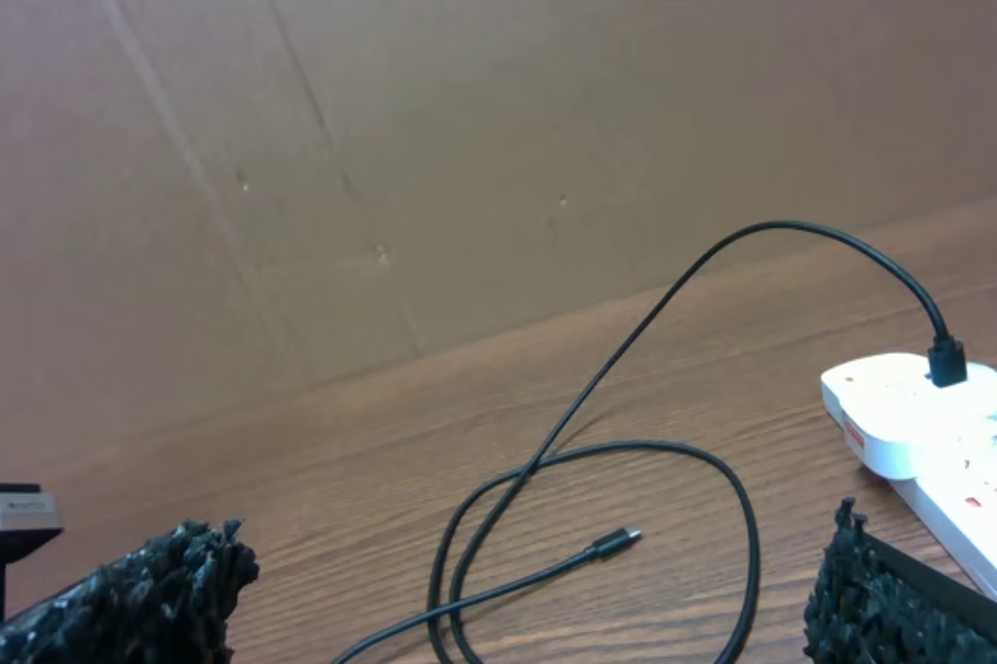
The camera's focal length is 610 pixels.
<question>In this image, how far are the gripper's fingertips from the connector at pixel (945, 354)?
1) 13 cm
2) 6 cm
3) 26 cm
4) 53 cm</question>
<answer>3</answer>
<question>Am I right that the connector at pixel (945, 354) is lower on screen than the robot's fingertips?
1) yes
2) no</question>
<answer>2</answer>
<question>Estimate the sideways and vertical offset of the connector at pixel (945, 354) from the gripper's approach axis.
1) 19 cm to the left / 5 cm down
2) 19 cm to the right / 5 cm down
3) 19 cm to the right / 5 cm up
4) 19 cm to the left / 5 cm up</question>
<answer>2</answer>
